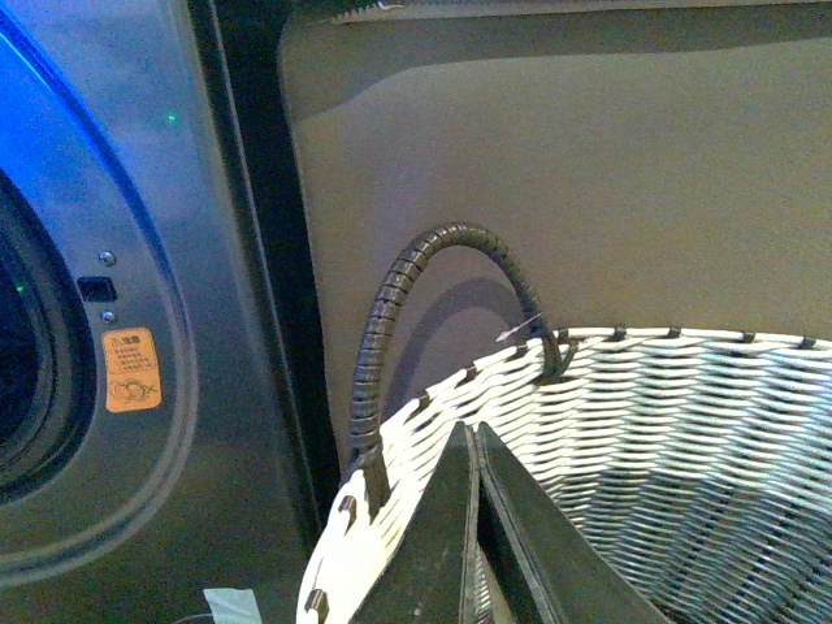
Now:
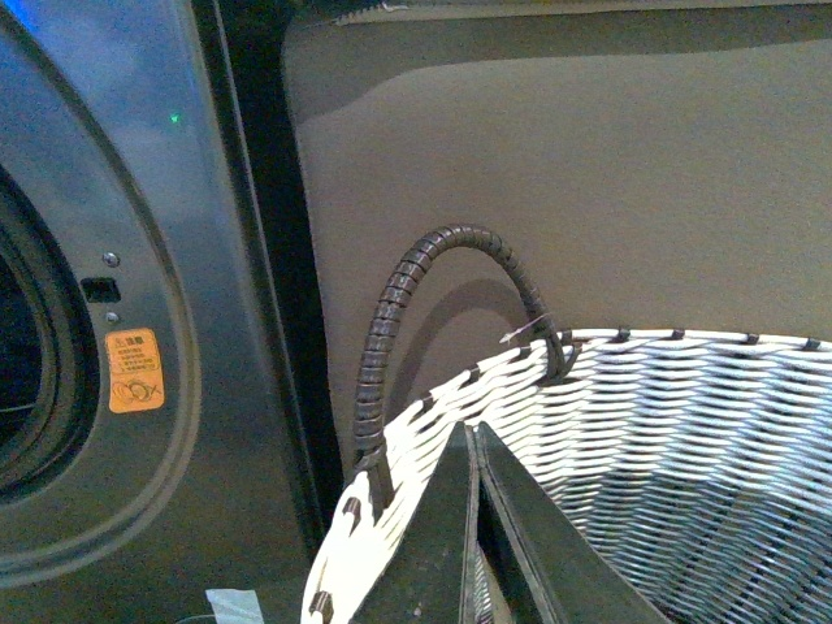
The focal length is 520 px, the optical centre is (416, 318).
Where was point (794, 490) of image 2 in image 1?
[791, 488]
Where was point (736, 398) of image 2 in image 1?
[732, 396]
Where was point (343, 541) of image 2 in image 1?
[339, 539]
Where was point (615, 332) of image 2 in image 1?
[611, 330]
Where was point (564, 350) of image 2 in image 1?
[561, 348]
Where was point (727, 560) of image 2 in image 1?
[723, 558]
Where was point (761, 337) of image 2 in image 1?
[757, 335]
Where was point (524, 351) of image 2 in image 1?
[520, 350]
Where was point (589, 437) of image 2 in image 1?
[586, 435]
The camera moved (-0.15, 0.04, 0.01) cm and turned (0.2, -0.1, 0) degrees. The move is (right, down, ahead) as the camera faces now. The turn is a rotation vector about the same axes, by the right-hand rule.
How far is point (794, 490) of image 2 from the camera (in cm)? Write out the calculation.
Match in image 1: (791, 488)
Lens distortion: small
Corrected for the turn = (791, 488) rotated by (-0.2, 0.1, 0) degrees = (793, 490)
Disparity in x = 793 - 794 = -1 px, too small to triangulate
Depth ≈ 34.1 cm
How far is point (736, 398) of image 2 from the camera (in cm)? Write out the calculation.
Match in image 1: (732, 396)
Lens distortion: small
Corrected for the turn = (732, 396) rotated by (-0.2, 0.1, 0) degrees = (733, 398)
Disparity in x = 733 - 736 = -3 px, too small to triangulate
Depth ≈ 32.1 cm
